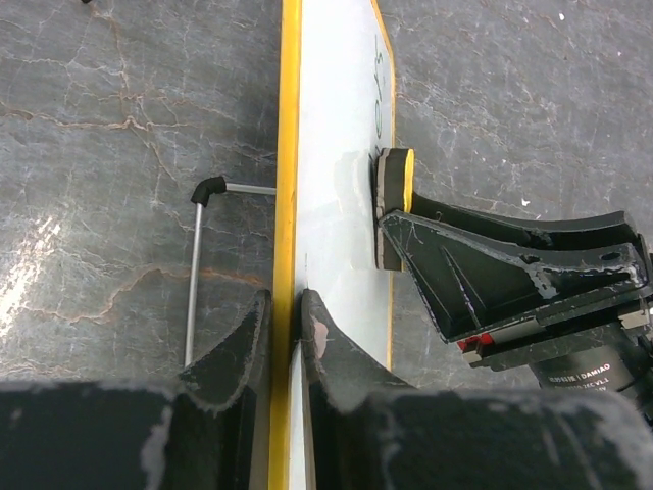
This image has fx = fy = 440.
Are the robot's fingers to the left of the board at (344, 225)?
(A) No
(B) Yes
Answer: B
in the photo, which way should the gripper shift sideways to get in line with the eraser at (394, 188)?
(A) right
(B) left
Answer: A
